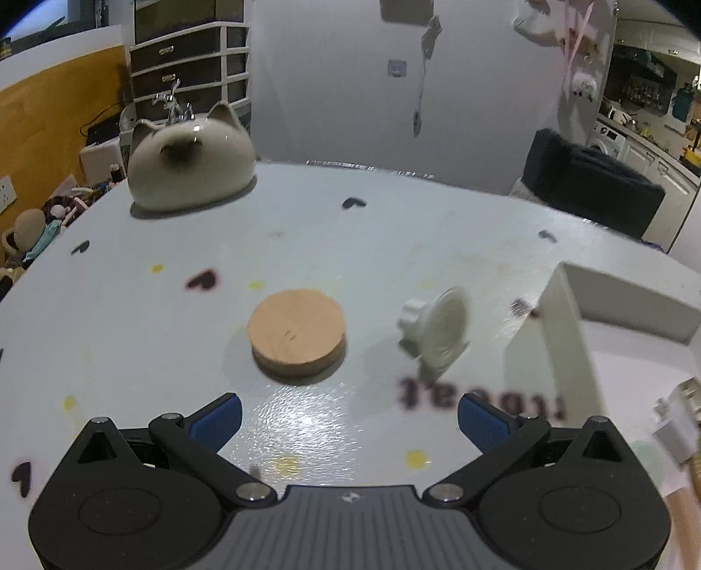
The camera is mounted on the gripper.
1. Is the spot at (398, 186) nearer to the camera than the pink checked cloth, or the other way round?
pink checked cloth not found
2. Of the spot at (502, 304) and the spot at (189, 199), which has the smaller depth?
the spot at (502, 304)
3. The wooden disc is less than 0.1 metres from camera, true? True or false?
false
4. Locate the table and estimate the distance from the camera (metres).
(132, 351), 0.211 metres
